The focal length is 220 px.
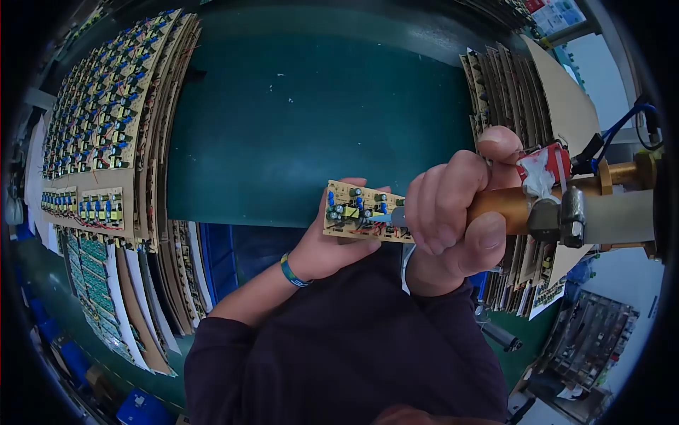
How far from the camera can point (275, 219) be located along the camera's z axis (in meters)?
0.312

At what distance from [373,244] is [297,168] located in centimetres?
15.2

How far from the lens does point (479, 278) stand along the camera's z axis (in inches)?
37.43

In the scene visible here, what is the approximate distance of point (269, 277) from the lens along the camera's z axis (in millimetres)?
285

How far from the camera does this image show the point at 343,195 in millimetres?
248

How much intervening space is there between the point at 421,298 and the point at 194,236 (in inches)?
29.40

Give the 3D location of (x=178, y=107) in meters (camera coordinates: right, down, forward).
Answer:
(-0.275, -0.176, 0.267)

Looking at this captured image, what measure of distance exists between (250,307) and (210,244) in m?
0.576

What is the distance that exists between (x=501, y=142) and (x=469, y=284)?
0.329 meters

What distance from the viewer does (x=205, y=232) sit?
0.675m

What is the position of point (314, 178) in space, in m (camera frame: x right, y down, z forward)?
(-0.035, -0.045, 0.310)

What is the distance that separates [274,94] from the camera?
29.7cm

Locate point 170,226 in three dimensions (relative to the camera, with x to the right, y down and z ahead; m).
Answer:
(-0.541, 0.053, 0.542)

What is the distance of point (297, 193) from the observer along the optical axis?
1.018ft

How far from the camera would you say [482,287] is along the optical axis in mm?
957

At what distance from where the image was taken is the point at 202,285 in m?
0.677
